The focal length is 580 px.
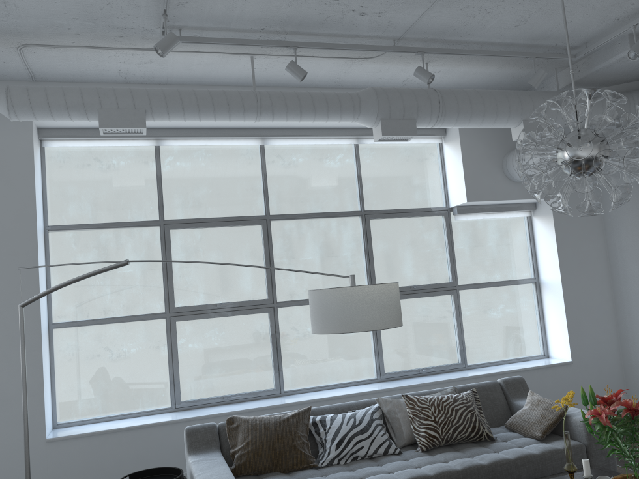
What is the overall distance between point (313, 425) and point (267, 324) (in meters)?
17.5

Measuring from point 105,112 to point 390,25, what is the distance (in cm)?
201

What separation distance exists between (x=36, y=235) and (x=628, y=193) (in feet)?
12.6

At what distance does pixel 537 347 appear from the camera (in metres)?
27.3

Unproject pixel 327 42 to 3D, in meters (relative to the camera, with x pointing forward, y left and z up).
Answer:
(4.14, -0.06, 1.41)

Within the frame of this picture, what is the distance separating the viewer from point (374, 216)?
541 centimetres

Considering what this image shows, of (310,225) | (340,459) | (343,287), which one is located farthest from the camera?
(310,225)

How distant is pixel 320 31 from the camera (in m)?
3.95

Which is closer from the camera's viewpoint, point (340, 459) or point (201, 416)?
point (340, 459)

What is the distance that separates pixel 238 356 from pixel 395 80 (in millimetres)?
16637

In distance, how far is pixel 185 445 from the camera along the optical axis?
362 centimetres

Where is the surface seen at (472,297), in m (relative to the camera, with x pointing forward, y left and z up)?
(26.39, -6.98, -2.65)

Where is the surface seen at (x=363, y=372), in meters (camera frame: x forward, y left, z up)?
(23.07, -1.75, -5.30)

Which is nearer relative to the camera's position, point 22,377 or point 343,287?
point 343,287

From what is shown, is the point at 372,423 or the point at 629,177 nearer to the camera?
the point at 629,177

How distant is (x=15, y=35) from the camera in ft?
11.9

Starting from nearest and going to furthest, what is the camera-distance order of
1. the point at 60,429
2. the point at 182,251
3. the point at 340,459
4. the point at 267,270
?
the point at 340,459 < the point at 60,429 < the point at 267,270 < the point at 182,251

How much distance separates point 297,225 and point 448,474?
19.4 m

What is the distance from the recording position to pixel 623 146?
101 inches

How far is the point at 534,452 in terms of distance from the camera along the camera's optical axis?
3434 millimetres

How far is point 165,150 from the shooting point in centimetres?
2016

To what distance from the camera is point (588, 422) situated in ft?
7.86

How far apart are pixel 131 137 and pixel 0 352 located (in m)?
1.90
